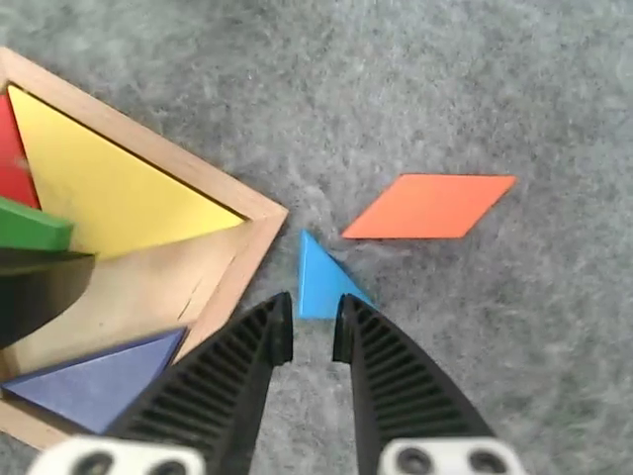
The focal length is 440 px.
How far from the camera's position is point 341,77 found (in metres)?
0.183

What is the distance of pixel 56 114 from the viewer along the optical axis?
16.1 cm

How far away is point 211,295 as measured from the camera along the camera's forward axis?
0.568 feet

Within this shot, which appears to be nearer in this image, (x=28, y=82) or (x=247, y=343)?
(x=247, y=343)

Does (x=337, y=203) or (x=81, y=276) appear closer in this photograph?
(x=81, y=276)

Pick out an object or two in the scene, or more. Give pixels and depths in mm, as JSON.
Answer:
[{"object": "orange parallelogram", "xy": [430, 207], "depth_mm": 177}, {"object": "small light blue triangle", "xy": [321, 282], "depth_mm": 173}]

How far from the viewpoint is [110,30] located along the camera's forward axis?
173 millimetres

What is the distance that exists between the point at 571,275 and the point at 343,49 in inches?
5.33

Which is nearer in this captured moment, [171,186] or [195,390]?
[195,390]

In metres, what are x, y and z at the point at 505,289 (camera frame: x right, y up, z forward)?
(0.076, -0.022, 0.189)

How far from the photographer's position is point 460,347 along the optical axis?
18.7 cm

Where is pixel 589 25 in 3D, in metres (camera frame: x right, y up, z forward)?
(0.116, 0.094, 0.196)

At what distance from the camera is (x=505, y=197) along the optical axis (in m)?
0.190

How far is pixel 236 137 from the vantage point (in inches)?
7.01

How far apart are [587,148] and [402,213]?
0.296 feet

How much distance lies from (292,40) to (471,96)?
0.257 feet

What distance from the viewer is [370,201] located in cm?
18.3

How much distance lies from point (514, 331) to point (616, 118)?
0.104 m
